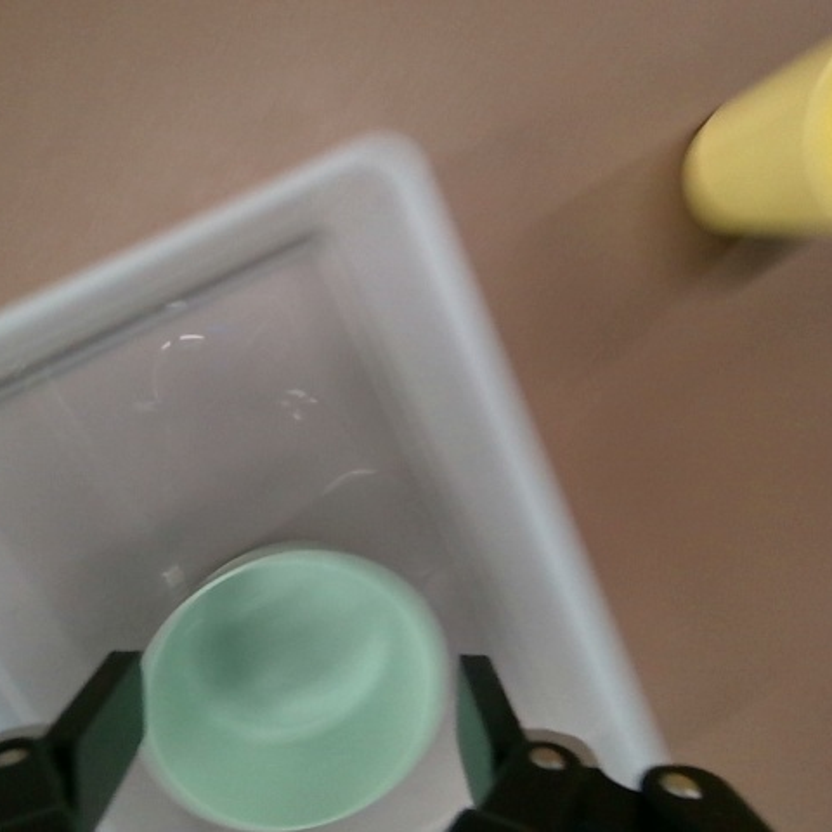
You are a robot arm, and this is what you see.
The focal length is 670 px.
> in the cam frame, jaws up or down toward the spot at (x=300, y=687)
Down
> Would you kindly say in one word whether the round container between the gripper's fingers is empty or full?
Empty
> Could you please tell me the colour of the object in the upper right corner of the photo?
The object in the upper right corner is yellow.
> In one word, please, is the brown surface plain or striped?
Plain
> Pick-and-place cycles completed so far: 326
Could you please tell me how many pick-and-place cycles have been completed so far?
326 cycles
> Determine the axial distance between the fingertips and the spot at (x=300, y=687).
15.2 centimetres
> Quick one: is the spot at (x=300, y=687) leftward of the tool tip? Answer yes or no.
Yes
